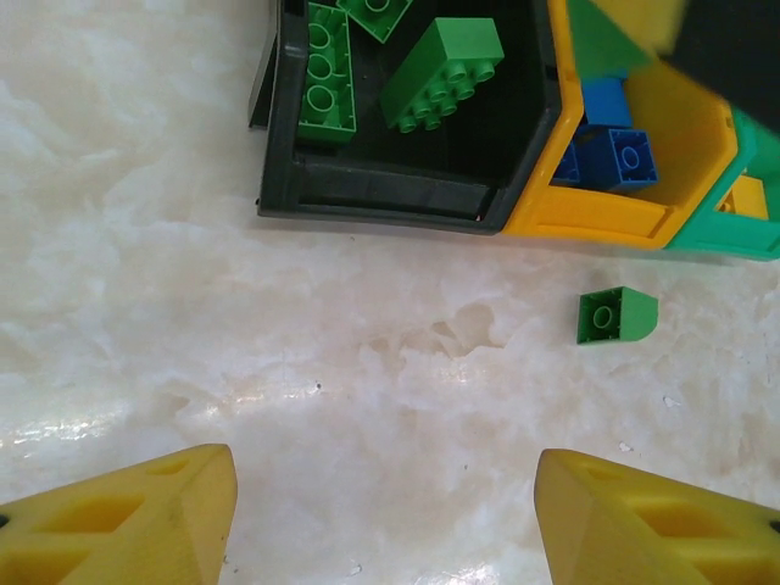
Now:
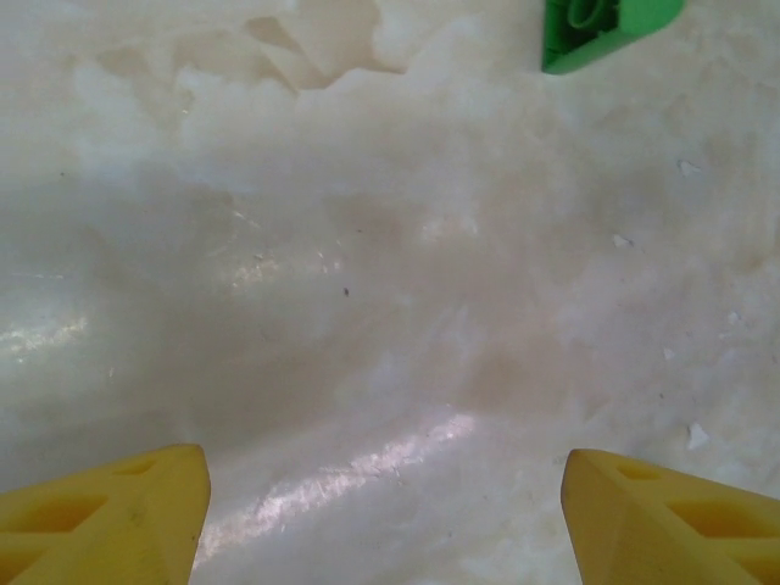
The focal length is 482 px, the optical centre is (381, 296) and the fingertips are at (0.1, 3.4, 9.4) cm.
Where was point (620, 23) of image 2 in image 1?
[621, 337]
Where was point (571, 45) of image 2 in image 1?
[595, 336]
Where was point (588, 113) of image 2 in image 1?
[604, 368]
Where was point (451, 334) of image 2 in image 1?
[518, 498]
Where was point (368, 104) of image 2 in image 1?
[485, 364]
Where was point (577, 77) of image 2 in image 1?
[597, 347]
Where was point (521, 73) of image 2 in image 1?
[565, 345]
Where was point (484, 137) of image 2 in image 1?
[543, 382]
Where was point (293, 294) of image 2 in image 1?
[439, 465]
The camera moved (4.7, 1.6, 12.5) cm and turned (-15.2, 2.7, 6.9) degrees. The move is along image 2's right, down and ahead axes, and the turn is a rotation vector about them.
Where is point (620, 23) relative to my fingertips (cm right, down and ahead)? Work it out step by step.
Match in image 1: (621, 337)
Lens distortion: small
Without the rotation = (621, 337) rotated by (15.2, -2.7, -6.9) degrees = (593, 181)
Parallax in y = 181 - 23 = 158 px
Pixels from centre = 181 - 296 = -115 px
Depth = (focal length * move down - pixels from centre * move ahead) / parallax = (482 * 1.6 - (-115) * 12.5) / 158 = (771.2 - (-1437.5)) / 158 = 2208.7 / 158 = 14.0 cm
Right of the camera ≈ 7.1 cm
Down from the camera ≈ -8.1 cm
From the fingertips = (right, down, depth) - fingertips = (7.1, -8.1, 14.0) - (0.1, 3.4, 9.4) = (7.0, -11.5, 4.6) cm
If I closed now, would that point be between the fingertips? no
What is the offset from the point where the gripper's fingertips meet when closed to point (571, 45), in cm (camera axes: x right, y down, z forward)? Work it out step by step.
Match in image 1: (595, 336)
Lens distortion: small
Without the rotation = (595, 336) rotated by (15.2, -2.7, -6.9) degrees = (568, 183)
Parallax in y = 183 - 45 = 138 px
Pixels from centre = 183 - 296 = -113 px
Depth = (focal length * move down - pixels from centre * move ahead) / parallax = (482 * 1.6 - (-113) * 12.5) / 138 = (771.2 - (-1412.5)) / 138 = 2183.7 / 138 = 15.8 cm
Right of the camera ≈ 6.3 cm
Down from the camera ≈ -8.4 cm
From the fingertips = (right, down, depth) - fingertips = (6.3, -8.4, 15.8) - (0.1, 3.4, 9.4) = (6.2, -11.8, 6.4) cm
If I closed now, would that point be between the fingertips? no
